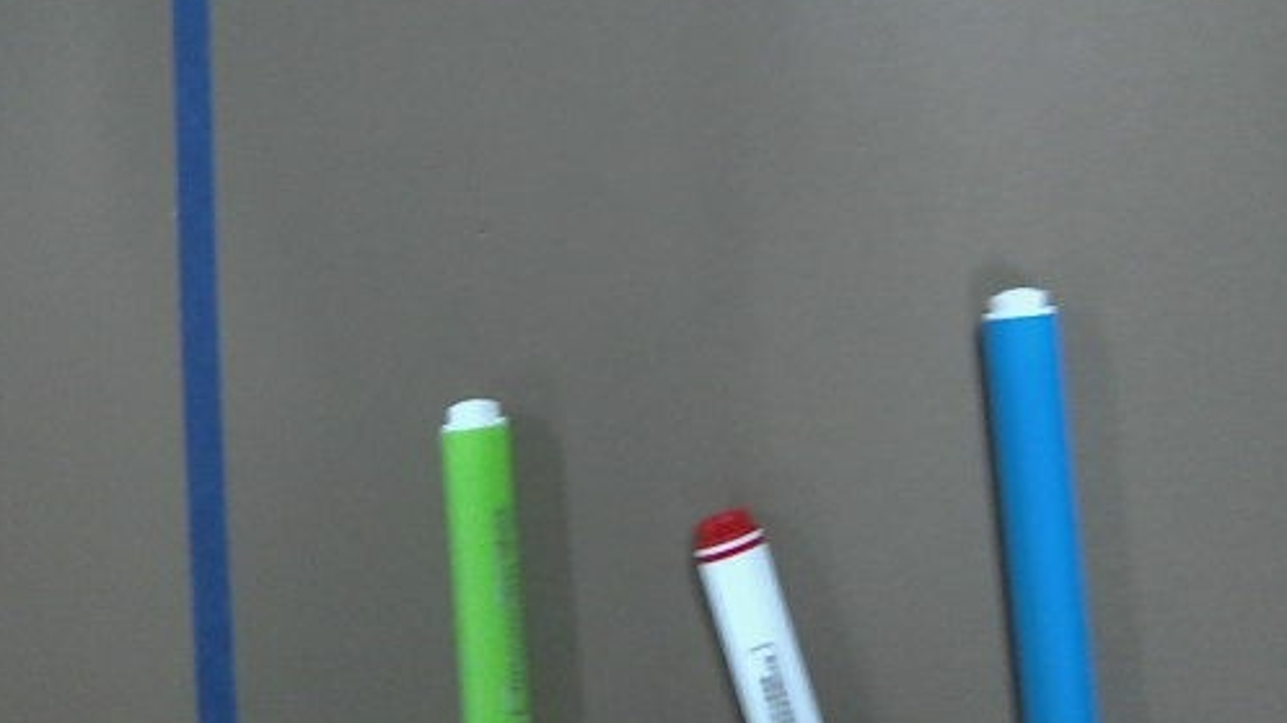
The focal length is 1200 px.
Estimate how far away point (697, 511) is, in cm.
28.1
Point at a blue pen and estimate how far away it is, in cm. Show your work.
Location: (1037, 576)
Edge pixels: (1003, 567), (1082, 558)
Size in the image = √((1082 − 1003)² + (567 − 558)²) = 80 px
Real size ≈ 1.7 cm
Distance from the camera = focal length × real size ÷ size in the image = 1200 × 1.7 ÷ 80 = 25.5 cm
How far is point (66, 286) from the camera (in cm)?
30.5
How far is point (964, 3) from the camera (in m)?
0.29
